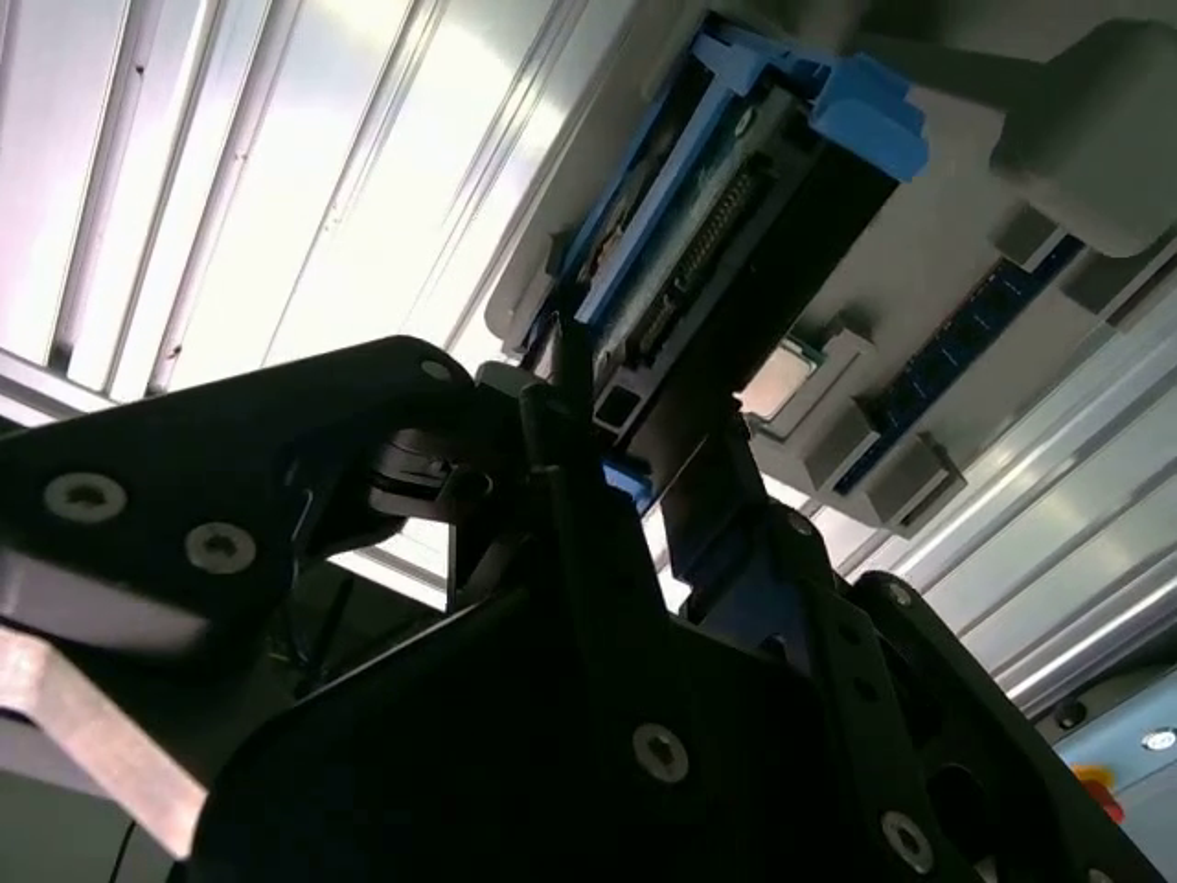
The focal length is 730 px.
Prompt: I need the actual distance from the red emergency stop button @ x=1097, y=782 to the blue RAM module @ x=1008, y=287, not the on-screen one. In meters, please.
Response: Approximately 0.283 meters

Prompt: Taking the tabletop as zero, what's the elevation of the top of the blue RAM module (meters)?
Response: Approximately 0.029 meters

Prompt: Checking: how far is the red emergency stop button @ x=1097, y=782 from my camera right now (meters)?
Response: Approximately 0.373 meters

